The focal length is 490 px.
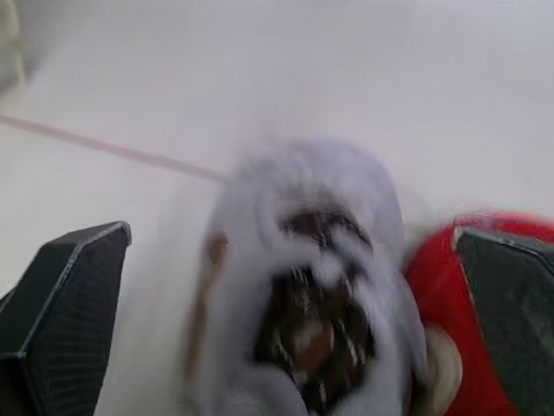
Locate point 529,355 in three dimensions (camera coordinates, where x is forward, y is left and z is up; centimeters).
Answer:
(7.8, -4.0, -2.3)

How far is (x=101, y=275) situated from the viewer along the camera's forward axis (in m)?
0.084

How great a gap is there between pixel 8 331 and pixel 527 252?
80 mm

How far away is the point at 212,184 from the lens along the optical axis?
0.222 m

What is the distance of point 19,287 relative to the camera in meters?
0.067

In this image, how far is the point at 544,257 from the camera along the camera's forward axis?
8.1 centimetres

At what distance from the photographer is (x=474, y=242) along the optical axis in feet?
0.321

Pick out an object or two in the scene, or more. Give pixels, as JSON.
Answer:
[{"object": "white shoe", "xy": [306, 300]}, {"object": "red shoe", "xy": [466, 367]}]

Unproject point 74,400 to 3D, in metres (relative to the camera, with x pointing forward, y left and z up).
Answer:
(0.069, 0.030, -0.028)

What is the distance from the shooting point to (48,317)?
6.3 centimetres

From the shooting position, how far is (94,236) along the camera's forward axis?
3.35 inches

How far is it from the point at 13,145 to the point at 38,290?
18.9 centimetres

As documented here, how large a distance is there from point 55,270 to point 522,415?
0.077 meters

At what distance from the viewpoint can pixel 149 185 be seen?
217 mm
